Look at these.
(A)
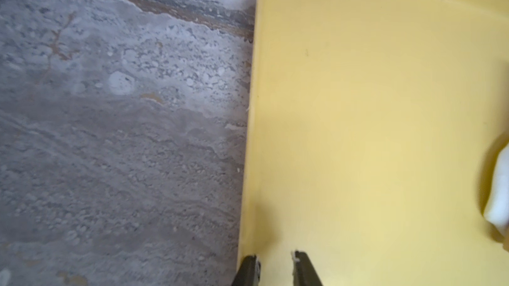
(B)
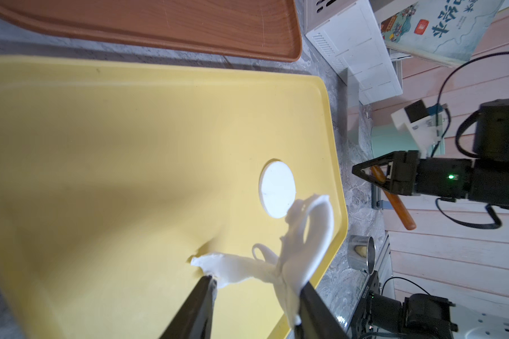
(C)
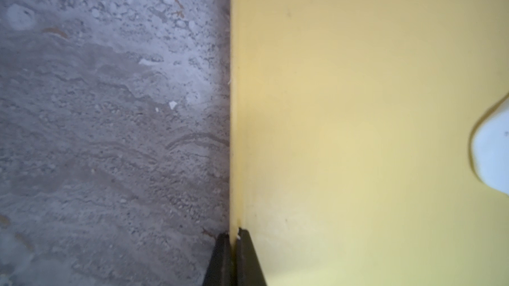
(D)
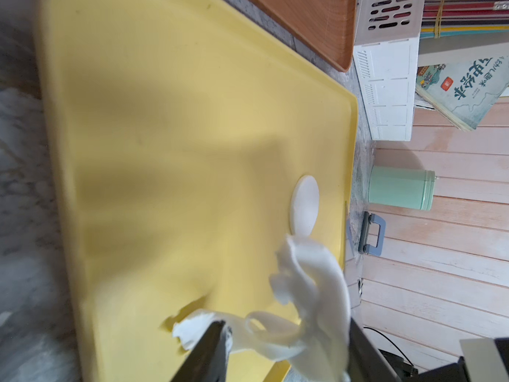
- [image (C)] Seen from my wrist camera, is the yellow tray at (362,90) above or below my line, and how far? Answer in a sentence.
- You need 62 millimeters up.
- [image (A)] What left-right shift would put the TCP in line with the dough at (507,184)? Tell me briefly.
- 154 millimeters to the right, approximately.
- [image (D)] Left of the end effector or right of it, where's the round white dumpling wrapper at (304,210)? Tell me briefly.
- Looks like right.
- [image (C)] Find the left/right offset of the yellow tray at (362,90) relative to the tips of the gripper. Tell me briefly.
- Close to 65 millimeters to the right.
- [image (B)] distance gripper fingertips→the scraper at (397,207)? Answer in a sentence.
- Distance is 315 millimeters.
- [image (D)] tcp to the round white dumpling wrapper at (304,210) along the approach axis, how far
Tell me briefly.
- 156 millimeters or so.
